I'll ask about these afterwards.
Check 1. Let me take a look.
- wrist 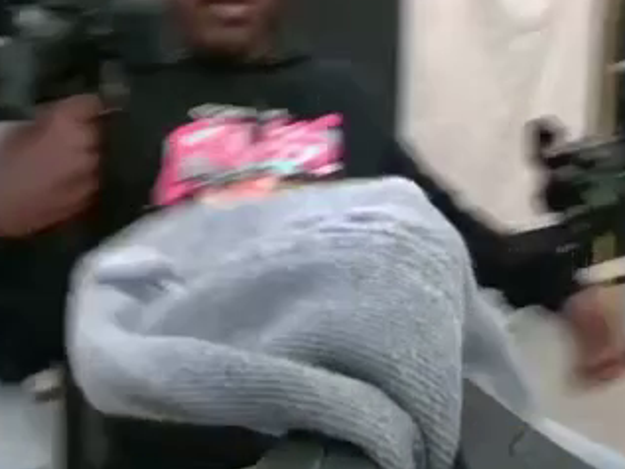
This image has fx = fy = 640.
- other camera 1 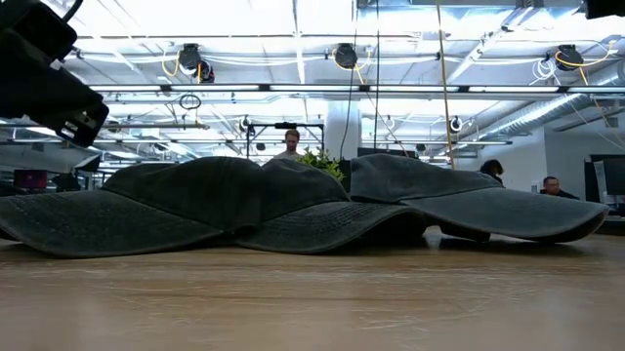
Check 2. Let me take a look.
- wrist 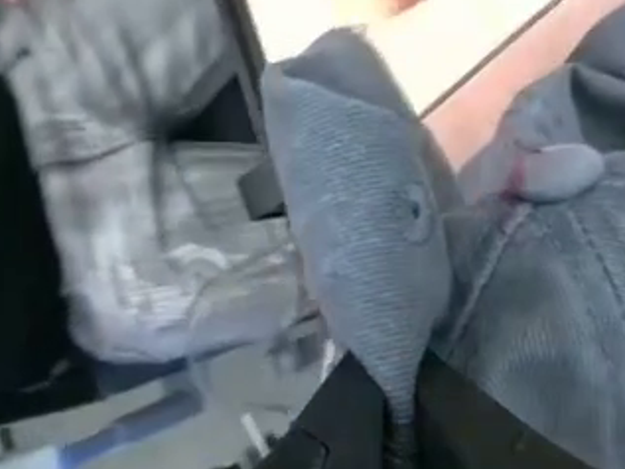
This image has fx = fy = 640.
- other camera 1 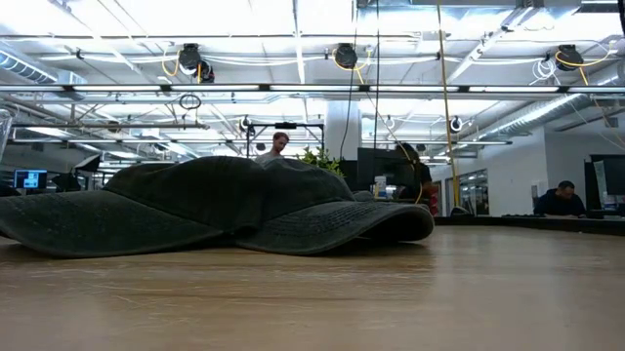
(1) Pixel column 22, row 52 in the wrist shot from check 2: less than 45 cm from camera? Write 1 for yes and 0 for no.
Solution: 0
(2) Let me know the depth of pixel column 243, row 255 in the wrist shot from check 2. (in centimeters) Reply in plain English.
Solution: Pixel column 243, row 255 in the wrist shot from check 2 is at a depth of 68.5 cm.
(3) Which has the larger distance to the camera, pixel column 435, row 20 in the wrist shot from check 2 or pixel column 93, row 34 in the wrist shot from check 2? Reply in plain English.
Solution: Between pixel column 435, row 20 in the wrist shot from check 2 and pixel column 93, row 34 in the wrist shot from check 2, the greater distance from the camera belongs to pixel column 93, row 34 in the wrist shot from check 2.
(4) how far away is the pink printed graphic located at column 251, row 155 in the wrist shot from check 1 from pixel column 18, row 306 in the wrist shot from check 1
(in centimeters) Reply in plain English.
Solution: The distance from pixel column 18, row 306 in the wrist shot from check 1 to the pink printed graphic located at column 251, row 155 in the wrist shot from check 1 is 27.3 cm.
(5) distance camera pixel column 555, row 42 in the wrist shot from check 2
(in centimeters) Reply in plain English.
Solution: The camera sees pixel column 555, row 42 in the wrist shot from check 2 at a depth of 27.1 cm.
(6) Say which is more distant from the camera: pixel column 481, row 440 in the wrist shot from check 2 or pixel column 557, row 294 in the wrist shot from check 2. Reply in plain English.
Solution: Seen from the camera, of pixel column 481, row 440 in the wrist shot from check 2 and pixel column 557, row 294 in the wrist shot from check 2 the further one is pixel column 557, row 294 in the wrist shot from check 2.
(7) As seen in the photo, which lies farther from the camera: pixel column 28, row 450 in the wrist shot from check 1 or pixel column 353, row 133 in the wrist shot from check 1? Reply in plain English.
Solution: Looking at pixel column 28, row 450 in the wrist shot from check 1 and pixel column 353, row 133 in the wrist shot from check 1, the one further back is pixel column 353, row 133 in the wrist shot from check 1.
